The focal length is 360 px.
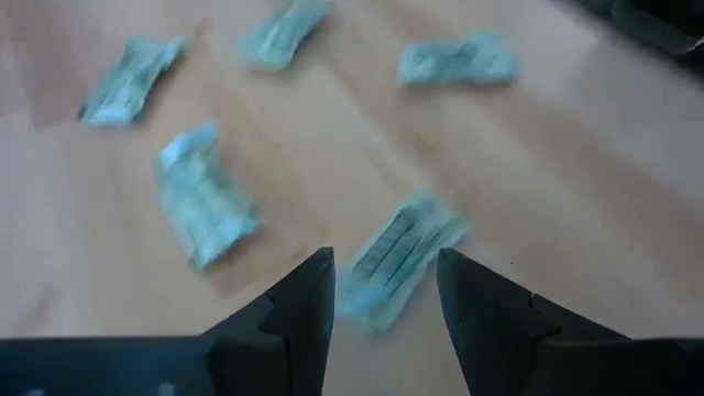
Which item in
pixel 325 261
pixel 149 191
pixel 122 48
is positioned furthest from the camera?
pixel 122 48

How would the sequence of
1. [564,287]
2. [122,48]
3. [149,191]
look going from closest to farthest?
[564,287], [149,191], [122,48]

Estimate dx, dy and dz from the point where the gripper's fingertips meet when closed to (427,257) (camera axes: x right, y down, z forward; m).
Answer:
(0.014, 0.000, 0.010)

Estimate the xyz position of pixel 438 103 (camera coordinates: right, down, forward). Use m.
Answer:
(0.039, -0.045, 0.165)

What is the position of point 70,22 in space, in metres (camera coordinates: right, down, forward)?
(-0.167, -0.105, 0.207)

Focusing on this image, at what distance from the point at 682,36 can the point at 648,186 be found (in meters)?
0.080

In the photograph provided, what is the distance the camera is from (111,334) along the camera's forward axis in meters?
0.116

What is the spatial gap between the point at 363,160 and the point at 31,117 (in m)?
0.161

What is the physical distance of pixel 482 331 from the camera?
0.077m

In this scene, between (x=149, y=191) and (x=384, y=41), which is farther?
(x=384, y=41)

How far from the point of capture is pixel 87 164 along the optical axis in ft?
0.501

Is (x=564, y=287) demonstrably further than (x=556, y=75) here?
No

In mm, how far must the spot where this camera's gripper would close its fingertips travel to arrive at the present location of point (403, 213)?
26

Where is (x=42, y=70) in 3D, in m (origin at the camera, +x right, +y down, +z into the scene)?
(-0.164, -0.068, 0.185)

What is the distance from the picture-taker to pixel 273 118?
16.3 centimetres

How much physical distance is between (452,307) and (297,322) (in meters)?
0.047

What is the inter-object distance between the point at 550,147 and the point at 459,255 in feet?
0.271

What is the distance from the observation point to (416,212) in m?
0.131

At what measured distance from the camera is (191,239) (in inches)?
5.08

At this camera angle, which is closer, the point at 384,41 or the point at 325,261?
the point at 325,261

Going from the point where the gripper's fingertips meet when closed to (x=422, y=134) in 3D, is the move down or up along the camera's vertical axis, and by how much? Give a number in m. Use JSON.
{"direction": "up", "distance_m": 0.048}

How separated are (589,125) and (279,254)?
14.4 centimetres

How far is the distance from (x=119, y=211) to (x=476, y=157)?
0.146 meters

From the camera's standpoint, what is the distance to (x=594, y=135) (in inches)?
6.03

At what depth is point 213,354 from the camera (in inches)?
1.37

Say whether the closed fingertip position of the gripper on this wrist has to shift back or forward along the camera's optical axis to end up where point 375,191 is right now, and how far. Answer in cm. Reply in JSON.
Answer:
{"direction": "forward", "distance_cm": 3.2}

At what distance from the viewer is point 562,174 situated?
0.471 feet
